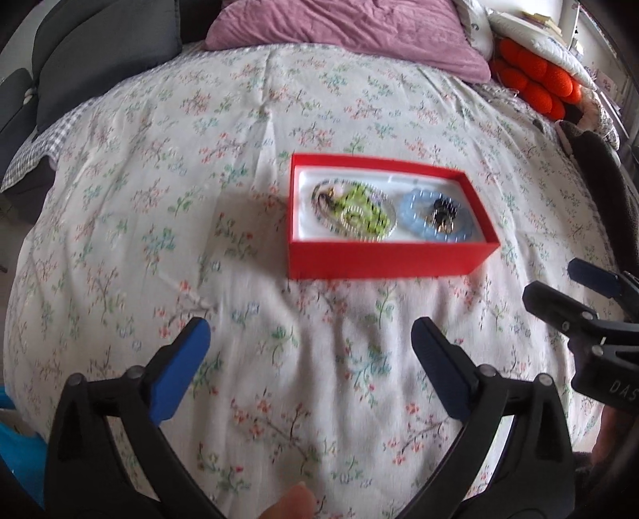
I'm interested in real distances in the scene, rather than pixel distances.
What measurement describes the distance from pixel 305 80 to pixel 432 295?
35.7 cm

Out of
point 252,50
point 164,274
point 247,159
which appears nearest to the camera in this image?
point 164,274

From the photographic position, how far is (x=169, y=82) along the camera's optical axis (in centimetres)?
33.5

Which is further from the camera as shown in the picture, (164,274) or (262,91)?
(262,91)

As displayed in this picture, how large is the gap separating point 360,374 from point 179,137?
353 mm

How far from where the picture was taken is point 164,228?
214 millimetres

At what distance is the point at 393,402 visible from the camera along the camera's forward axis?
0.155 m

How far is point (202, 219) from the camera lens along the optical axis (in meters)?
0.219

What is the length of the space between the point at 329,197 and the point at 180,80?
408 millimetres

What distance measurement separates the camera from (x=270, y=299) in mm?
193

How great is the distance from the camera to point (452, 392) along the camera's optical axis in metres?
0.066

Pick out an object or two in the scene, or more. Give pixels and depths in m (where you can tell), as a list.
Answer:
- blue bead bracelet (419, 224)
- red box (383, 262): 0.178 m

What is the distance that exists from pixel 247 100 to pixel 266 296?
0.986ft

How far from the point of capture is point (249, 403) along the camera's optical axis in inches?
5.87

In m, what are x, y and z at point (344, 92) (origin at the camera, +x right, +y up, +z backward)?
(0.055, 0.251, -0.326)

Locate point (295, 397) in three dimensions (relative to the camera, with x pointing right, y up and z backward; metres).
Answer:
(-0.009, -0.105, -0.154)

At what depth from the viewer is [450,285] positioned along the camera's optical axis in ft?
0.668

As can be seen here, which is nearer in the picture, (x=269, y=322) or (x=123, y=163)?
(x=269, y=322)
